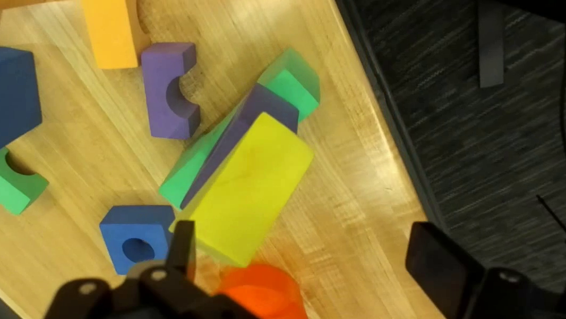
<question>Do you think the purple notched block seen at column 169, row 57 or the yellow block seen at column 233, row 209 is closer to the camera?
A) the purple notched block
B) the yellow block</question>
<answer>B) the yellow block</answer>
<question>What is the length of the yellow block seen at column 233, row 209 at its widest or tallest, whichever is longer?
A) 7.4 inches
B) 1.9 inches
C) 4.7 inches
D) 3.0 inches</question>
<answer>D) 3.0 inches</answer>
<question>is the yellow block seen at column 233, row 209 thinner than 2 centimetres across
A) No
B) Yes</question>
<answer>A) No</answer>
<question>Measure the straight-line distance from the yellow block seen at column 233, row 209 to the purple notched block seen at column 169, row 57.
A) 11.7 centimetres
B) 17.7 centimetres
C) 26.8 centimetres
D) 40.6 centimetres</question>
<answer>B) 17.7 centimetres</answer>
